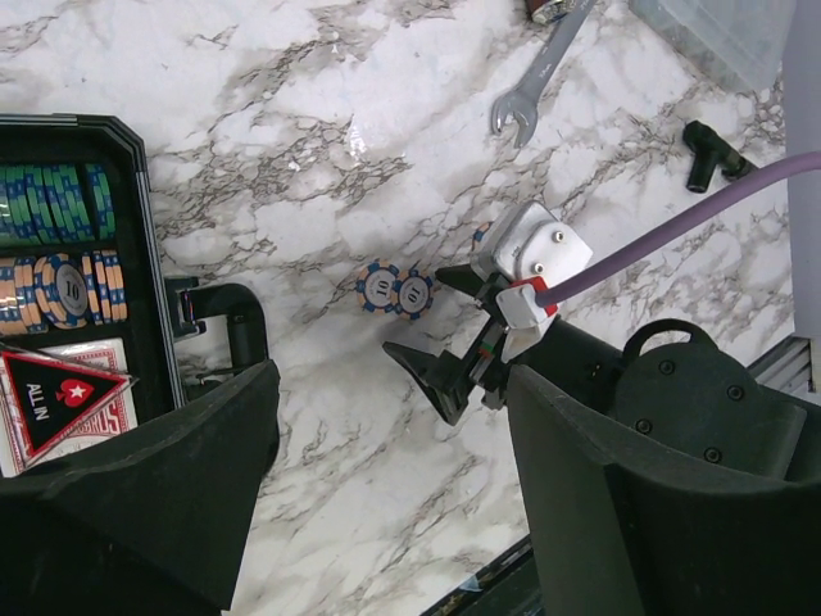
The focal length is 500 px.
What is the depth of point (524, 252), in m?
0.23
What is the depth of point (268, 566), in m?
0.37
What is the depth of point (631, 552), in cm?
6.7
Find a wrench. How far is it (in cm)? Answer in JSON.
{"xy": [520, 103], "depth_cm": 42.3}
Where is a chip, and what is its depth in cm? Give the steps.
Location: (375, 282)
Endpoints: (373, 312), (379, 261)
Size in the image = sqrt((379 - 373)**2 + (312 - 261)**2) = 51 px
Real size ~ 3.9 cm
Distance = focal length * real size / size in the image = 500 * 3.9 / 51 = 38.2 cm
